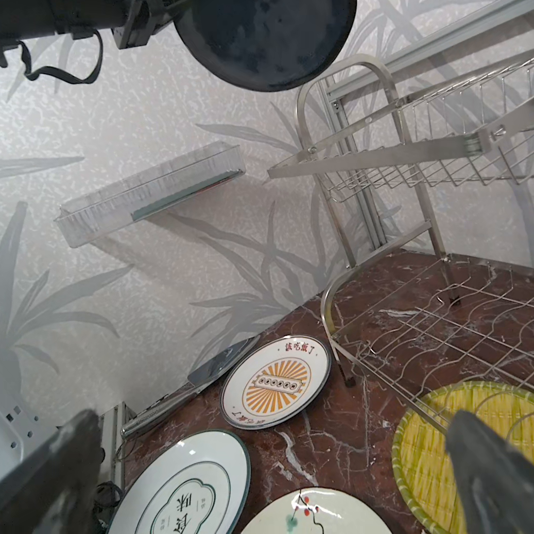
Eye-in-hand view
measured depth of the yellow plate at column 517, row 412: 37.1 centimeters
sideways move to the yellow plate: right: 26.8 centimeters
